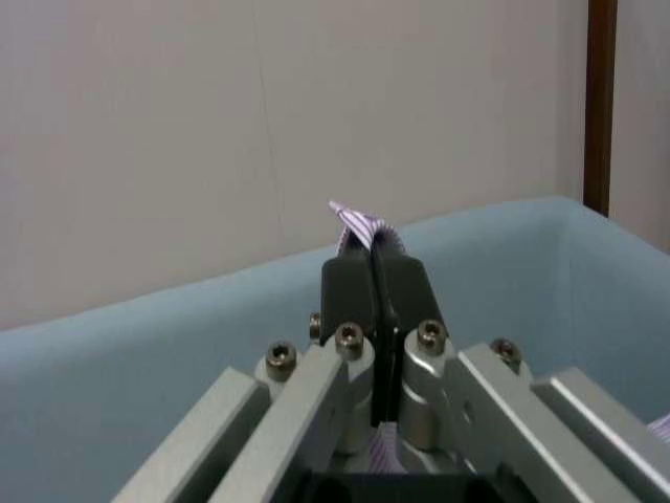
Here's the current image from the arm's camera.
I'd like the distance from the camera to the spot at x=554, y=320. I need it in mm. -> 725 mm
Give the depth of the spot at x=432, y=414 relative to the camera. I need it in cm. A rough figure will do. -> 10 cm
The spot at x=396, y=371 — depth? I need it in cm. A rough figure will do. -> 10 cm
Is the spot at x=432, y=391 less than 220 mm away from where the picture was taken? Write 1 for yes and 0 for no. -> 1
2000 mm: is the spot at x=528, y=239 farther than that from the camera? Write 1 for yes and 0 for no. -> 0
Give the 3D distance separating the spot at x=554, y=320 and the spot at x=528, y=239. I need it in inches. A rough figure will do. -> 6 in
